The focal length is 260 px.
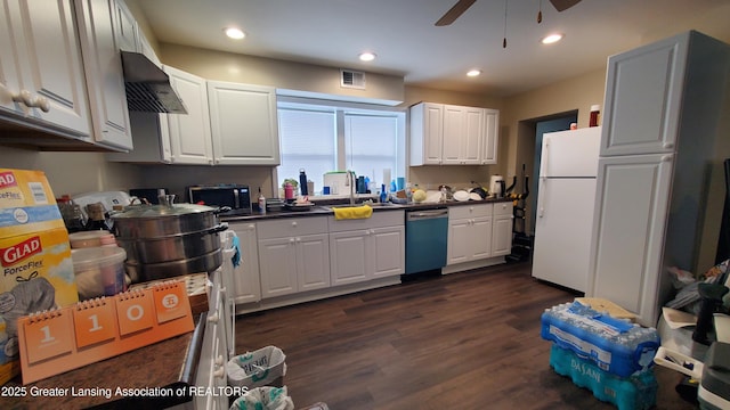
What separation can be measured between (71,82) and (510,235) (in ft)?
14.0

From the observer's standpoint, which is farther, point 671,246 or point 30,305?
point 671,246

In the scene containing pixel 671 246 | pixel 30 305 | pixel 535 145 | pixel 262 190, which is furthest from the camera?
pixel 535 145

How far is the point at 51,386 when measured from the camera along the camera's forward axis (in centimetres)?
50

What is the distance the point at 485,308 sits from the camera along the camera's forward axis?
2551 mm

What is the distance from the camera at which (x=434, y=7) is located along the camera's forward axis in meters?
1.94

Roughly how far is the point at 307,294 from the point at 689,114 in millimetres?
3295

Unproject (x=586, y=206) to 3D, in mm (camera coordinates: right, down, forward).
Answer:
(2263, 17, 2684)

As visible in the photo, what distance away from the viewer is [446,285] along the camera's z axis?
10.1 feet

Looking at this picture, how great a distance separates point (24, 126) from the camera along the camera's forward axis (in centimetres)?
71

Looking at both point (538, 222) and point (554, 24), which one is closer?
point (554, 24)

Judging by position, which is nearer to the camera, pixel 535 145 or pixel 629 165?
pixel 629 165

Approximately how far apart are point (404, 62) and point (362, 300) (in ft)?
8.68

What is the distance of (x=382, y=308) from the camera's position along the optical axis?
2586 millimetres

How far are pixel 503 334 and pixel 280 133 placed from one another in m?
3.06

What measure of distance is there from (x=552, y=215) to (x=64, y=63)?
3777 mm

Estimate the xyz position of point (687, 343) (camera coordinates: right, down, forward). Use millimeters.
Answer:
(1933, 831, 1578)

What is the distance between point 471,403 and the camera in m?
1.52

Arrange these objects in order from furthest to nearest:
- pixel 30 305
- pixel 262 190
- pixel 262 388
pixel 262 190 > pixel 262 388 > pixel 30 305

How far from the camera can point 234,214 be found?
2.47 m

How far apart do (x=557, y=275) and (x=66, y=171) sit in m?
4.06

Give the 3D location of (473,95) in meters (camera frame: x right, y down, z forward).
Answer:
(1.72, -1.74, 4.16)

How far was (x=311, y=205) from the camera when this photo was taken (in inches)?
119
